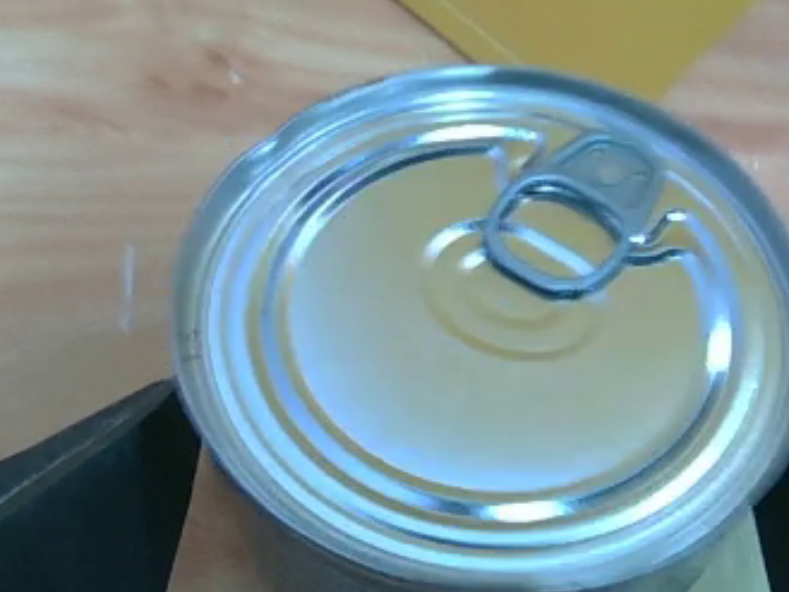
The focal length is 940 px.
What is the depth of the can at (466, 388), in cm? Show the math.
Physical span ≈ 7.3 cm
Edge pixels: (207, 198), (701, 560)
Span in pixels = sqrt((701 - 207)^2 + (560 - 198)^2) = 612 px
Distance = focal length * physical span / span in pixels = 940 * 7.3 / 612 = 11.2 cm
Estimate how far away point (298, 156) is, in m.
0.121
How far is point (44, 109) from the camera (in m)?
0.233
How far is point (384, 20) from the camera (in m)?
0.287
